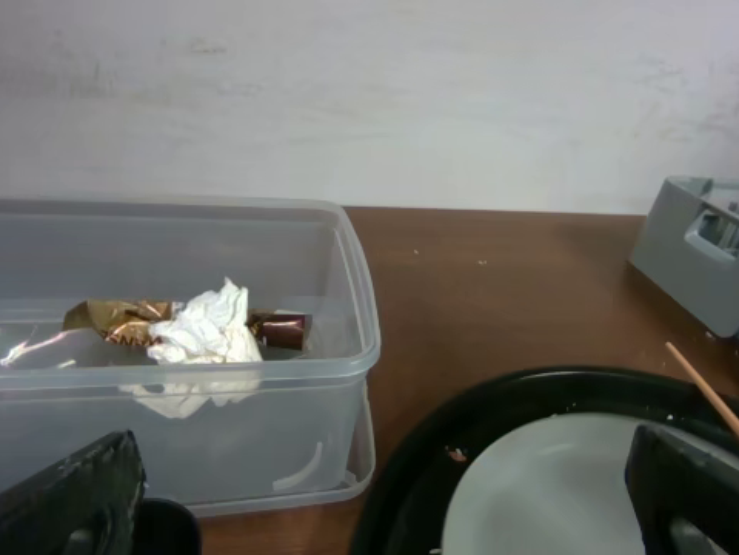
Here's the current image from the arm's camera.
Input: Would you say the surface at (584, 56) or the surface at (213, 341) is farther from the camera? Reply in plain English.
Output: The farther one is the surface at (584, 56).
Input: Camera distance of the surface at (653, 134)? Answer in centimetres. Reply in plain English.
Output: I'd estimate 65.7 cm.
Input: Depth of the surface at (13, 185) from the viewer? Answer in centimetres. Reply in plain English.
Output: About 56.5 cm from the camera.
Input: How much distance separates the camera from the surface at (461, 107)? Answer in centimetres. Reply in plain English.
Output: About 59.7 cm.
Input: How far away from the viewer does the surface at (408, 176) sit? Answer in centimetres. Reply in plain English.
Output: I'd estimate 63.1 cm.
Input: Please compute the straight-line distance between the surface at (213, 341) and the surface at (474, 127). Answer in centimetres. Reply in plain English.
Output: Just about 44.3 cm.
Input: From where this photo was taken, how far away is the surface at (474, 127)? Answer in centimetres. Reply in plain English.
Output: I'd estimate 61.3 cm.
